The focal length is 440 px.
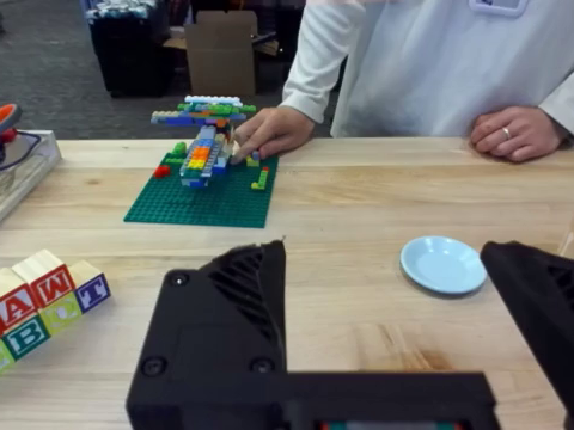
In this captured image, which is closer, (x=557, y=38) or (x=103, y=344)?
(x=103, y=344)

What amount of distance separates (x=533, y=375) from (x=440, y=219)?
20.3cm

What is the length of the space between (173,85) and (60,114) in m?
0.848

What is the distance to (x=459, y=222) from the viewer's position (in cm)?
48.8

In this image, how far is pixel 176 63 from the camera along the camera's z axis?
3532mm

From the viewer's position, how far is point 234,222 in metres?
0.488

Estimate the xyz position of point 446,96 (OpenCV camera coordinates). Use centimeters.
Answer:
(23.8, -17.7, 65.1)

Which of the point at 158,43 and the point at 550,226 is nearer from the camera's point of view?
the point at 550,226

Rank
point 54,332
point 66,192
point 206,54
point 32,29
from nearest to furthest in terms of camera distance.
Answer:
point 54,332 < point 66,192 < point 206,54 < point 32,29

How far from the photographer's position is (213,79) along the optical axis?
10.402 feet

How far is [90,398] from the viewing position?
0.321 m

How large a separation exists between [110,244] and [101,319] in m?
0.106

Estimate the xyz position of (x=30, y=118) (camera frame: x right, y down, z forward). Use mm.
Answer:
(-1736, -651, 2951)

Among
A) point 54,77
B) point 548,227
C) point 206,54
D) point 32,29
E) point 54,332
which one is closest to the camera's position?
point 54,332

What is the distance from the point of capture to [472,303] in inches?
15.36

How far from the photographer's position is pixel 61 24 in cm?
504.7

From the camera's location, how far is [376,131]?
74.1cm

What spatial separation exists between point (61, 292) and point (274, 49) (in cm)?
301.4

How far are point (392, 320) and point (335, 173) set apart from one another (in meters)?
0.253

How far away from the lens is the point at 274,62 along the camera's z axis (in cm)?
381.8

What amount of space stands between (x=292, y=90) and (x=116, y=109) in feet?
9.060

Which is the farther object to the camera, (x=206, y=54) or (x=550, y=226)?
(x=206, y=54)

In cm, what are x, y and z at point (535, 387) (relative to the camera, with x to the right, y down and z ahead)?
(18.4, 12.8, 32.2)
